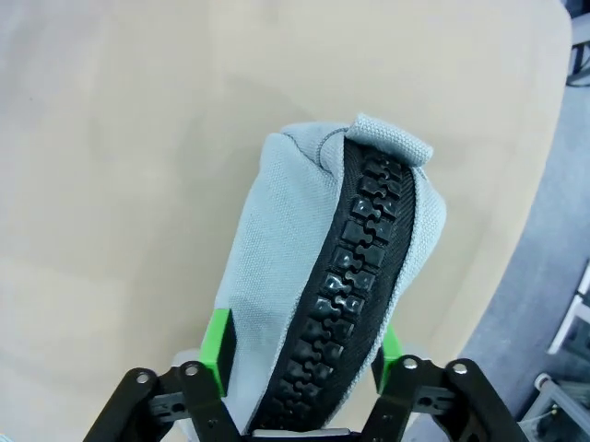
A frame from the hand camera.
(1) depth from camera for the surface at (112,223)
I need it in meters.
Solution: 0.17 m
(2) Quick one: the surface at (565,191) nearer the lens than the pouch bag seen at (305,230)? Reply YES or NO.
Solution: NO
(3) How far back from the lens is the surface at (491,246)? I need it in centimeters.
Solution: 19 cm
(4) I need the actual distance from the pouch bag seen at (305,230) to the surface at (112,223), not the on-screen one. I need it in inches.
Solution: 5 in
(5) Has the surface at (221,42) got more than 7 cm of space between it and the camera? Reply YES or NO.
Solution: YES
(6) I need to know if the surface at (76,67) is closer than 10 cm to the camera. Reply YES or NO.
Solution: NO
